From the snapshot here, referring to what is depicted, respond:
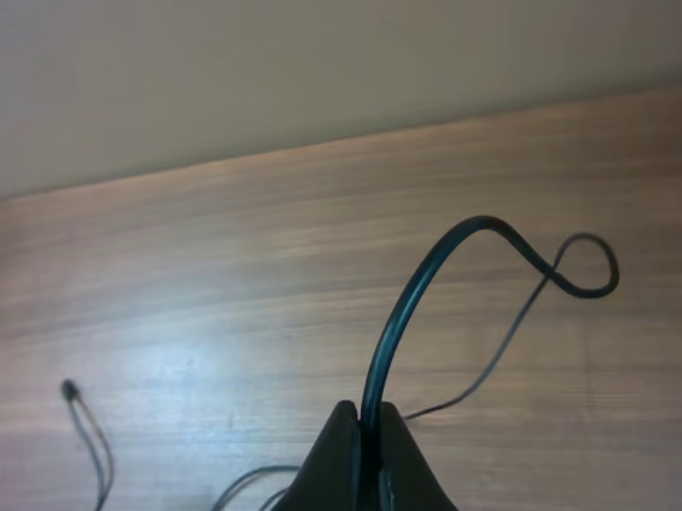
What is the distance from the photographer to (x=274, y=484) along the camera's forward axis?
47.6 cm

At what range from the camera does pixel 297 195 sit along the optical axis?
2.069 ft

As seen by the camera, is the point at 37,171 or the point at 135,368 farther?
the point at 37,171

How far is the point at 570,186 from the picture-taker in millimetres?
521

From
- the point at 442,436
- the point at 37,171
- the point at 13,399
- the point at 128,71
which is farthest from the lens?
the point at 37,171

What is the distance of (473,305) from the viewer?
495 millimetres

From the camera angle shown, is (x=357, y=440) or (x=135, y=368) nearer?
(x=357, y=440)

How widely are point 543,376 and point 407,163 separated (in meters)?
0.309

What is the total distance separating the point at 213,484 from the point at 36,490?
229mm

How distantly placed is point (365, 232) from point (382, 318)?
116 millimetres

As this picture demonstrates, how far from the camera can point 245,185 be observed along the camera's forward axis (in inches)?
26.27

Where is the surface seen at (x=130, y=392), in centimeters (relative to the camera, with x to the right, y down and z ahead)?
(-25.5, 16.7, 57.3)

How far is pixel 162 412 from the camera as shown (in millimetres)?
549

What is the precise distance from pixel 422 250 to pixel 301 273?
0.151m

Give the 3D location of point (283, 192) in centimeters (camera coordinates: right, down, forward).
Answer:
(-7.8, -8.7, 64.0)

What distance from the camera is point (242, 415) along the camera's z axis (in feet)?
1.703

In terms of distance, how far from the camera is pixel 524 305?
0.479m
